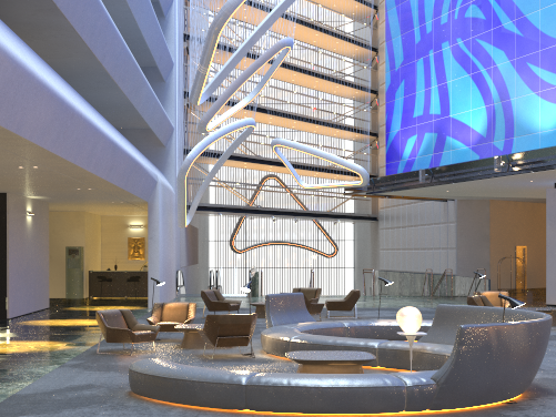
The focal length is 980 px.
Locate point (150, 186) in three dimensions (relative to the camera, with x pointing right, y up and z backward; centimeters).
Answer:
(-401, 68, -3073)

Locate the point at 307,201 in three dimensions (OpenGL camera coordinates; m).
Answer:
(1.61, 0.38, -53.63)

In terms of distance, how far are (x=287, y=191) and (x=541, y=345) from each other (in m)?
40.2

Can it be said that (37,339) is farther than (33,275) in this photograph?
No

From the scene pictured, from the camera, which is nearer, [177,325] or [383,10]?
[177,325]

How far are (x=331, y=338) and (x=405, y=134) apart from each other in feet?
83.2

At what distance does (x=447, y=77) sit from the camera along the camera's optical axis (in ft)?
121

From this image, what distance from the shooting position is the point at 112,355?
16895mm

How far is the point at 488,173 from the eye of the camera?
3104 cm

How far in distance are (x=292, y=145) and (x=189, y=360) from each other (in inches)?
939

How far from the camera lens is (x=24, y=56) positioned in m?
13.3

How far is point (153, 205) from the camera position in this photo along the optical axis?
31869 millimetres

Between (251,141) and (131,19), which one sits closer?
(131,19)

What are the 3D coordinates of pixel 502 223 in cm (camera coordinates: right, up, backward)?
(1060, -73, -4729)

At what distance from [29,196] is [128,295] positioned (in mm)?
10885

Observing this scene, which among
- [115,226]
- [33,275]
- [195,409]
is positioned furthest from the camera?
[115,226]

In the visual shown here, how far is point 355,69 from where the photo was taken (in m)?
58.7

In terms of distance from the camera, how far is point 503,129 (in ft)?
109

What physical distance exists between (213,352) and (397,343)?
3995 millimetres

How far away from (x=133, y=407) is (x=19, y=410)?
1.29 meters

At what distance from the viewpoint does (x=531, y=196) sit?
3890 cm

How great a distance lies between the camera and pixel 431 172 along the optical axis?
34668mm

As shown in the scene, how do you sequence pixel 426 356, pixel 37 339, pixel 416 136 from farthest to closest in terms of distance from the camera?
1. pixel 416 136
2. pixel 37 339
3. pixel 426 356
